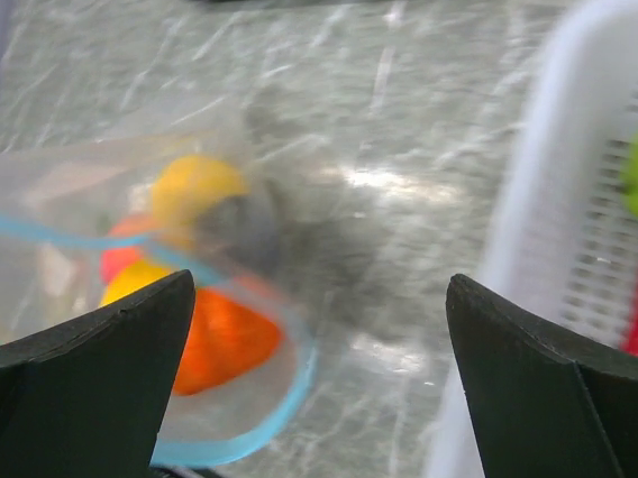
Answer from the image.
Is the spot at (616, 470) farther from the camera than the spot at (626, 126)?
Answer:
No.
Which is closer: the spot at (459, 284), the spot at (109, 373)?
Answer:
The spot at (109, 373).
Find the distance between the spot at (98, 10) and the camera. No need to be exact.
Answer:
49 cm.
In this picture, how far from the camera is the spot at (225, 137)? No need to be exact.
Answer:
41 cm.
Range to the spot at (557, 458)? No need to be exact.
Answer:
7 cm.
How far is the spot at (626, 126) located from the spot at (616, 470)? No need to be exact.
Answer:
28 cm.
